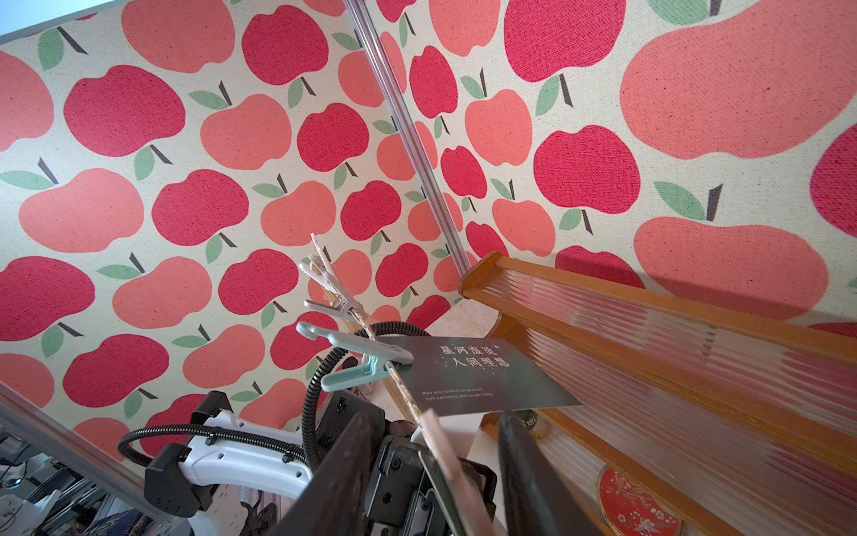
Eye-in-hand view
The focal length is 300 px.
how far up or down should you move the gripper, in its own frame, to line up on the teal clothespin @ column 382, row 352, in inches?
Down 1.7 inches
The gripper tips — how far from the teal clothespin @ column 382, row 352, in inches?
About 3.8 inches
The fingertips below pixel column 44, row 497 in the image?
No
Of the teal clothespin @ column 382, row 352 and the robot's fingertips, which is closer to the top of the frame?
The teal clothespin @ column 382, row 352
